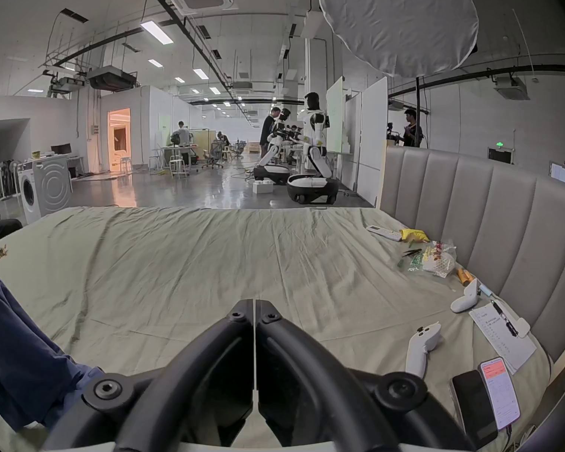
Prompt: Could you tell me how far apart the point at (160, 344) and the point at (115, 69) really are? Answer in a sentence.
Response: They're about 7607 millimetres apart.

Prompt: Is the point at (242, 112) more in the foreground than the point at (415, 70)? Reply YES or NO.
Response: NO.

Prompt: How distant is the point at (222, 299) from the point at (315, 264)? Tell me briefly.
Response: Best guess: 279 millimetres.

Prompt: Compute the depth of the point at (115, 69) in camera coordinates. Answer in a sentence.
Response: That's 3759 millimetres.

Prompt: Tell me how far it is between the point at (184, 153) and the point at (415, 70). Tell me briefly.
Response: roughly 5880 millimetres

